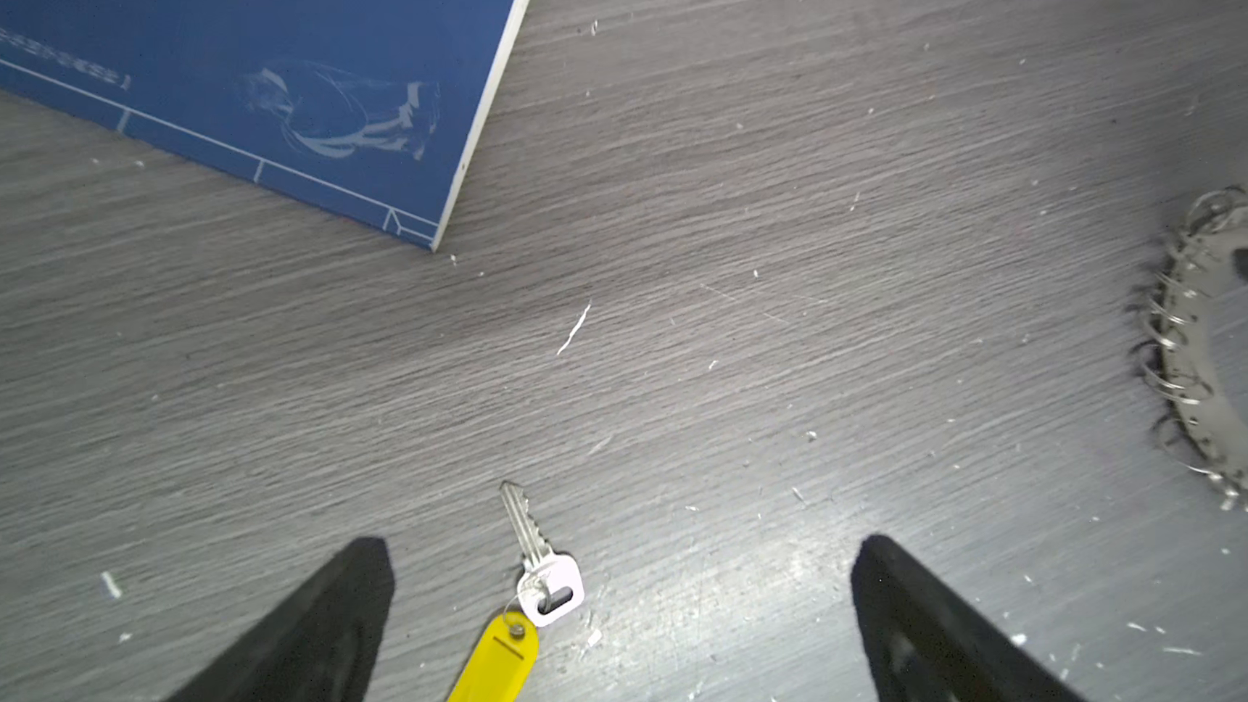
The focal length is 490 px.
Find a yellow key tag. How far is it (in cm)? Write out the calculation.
Location: (494, 676)
Edge pixels: (464, 668), (517, 696)
Span in pixels = √((517 − 464)² + (696 − 668)²) = 60 px
Actual span ≈ 2.3 cm
Distance = focal length × actual span / span in pixels = 490 × 2.3 / 60 = 18.8 cm
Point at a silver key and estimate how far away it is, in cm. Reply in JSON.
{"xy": [552, 582], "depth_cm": 19.4}
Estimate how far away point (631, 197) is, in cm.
21.1
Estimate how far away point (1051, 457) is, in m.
0.229
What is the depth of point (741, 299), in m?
0.214
